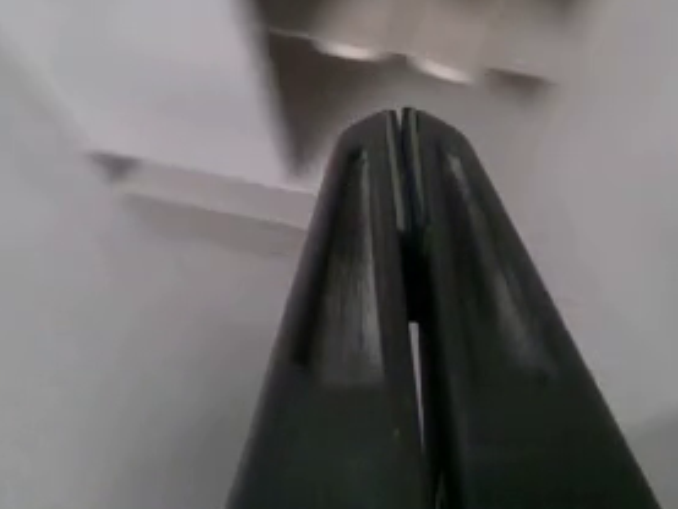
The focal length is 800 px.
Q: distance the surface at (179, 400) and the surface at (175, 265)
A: 18.3 cm
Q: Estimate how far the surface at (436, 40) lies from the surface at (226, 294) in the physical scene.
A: 50.1 cm
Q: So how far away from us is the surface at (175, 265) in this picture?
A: 112.2 cm
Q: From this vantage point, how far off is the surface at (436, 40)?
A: 76.9 cm
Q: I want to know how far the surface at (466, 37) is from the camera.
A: 77.9 cm
